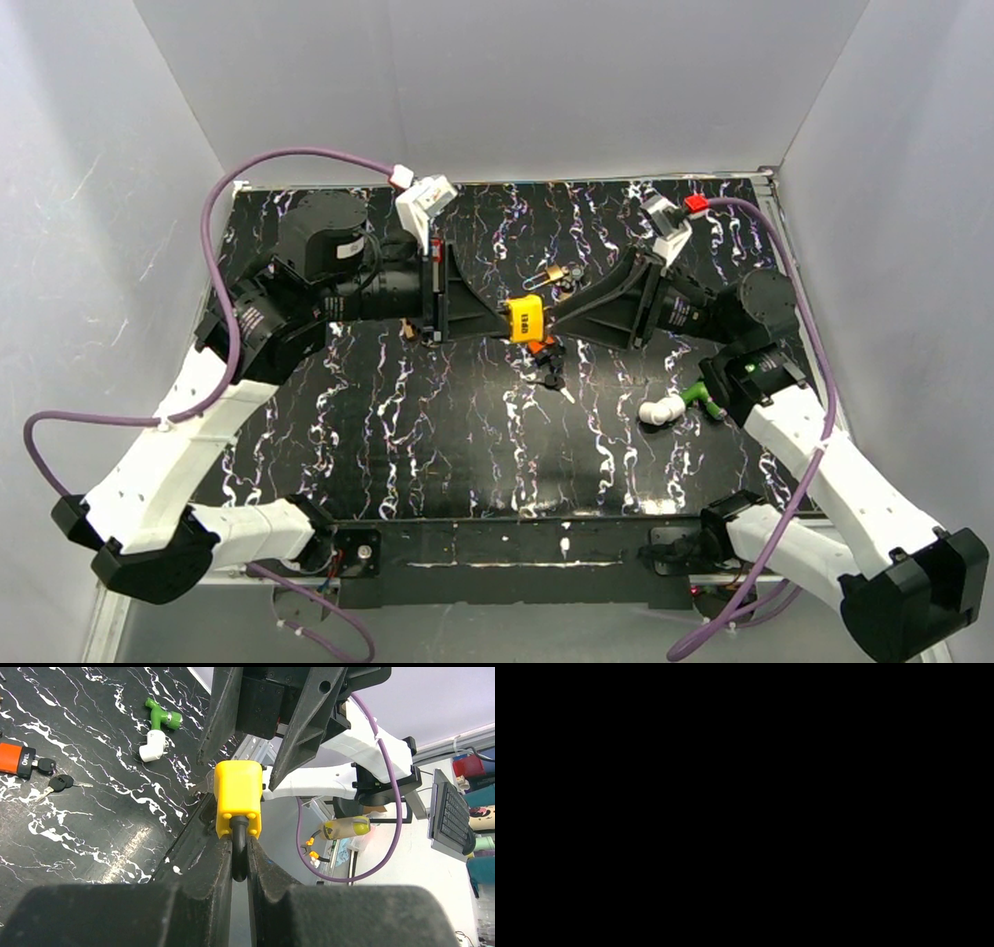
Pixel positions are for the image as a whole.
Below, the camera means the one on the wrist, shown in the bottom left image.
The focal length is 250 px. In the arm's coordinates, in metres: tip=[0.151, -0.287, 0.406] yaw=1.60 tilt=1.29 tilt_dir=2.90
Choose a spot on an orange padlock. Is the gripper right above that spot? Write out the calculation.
Orange padlock: pixel (16, 761)
Where the gripper would land: (81, 870)
Offset right in the image ≈ -0.118 m
Offset up in the image ≈ 0.154 m
Image right, in the arm's axes = (cos(yaw), sin(yaw)) = (cos(1.60), sin(1.60)) = (-0.029, 1.000)
Image up, in the arm's axes = (-sin(yaw), cos(yaw)) = (-1.000, -0.029)
Move = offset right × image right + offset up × image up = -0.118 × (-0.029, 1.000) + 0.154 × (-1.000, -0.029) = (-0.151, -0.122) m
Target = tip + move = (0.151, -0.287) + (-0.151, -0.122) = (0.000, -0.409) m
Distance to move = √((-0.151)² + (-0.122)²) = 0.194 m
Lined up (within 0.02 m)? 0.194 ≥ 0.02, so no
